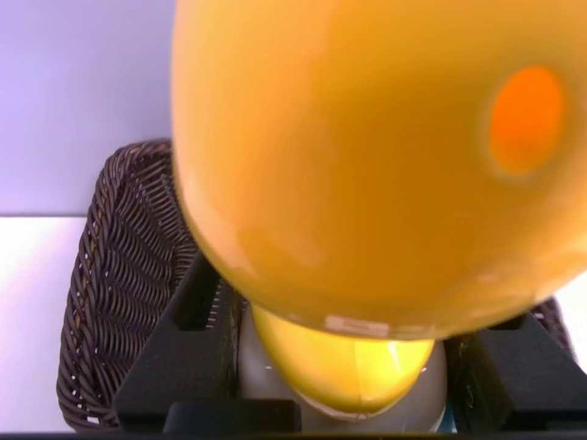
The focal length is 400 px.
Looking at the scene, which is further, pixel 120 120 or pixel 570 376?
pixel 120 120

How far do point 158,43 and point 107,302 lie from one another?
16.5 centimetres

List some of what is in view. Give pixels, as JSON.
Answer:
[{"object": "duck toy", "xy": [395, 152]}]

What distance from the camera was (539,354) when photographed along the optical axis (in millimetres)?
82

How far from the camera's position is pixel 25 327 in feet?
1.059

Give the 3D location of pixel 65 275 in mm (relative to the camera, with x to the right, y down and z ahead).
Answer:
(-203, 49, 350)

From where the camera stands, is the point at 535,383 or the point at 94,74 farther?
the point at 94,74

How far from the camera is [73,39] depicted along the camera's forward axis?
0.242 m

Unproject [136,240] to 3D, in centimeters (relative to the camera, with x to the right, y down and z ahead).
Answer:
(-11.7, 1.5, 29.3)

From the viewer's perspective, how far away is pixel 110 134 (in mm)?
308

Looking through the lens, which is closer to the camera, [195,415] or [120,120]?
[195,415]

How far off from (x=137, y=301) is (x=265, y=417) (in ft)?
0.790

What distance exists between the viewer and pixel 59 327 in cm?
32.4

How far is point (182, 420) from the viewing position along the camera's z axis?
0.068 m

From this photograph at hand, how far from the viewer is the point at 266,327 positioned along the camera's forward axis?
3.54 inches

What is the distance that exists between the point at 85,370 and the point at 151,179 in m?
0.147

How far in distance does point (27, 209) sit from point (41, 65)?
0.571 ft

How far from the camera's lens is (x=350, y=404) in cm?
8.2
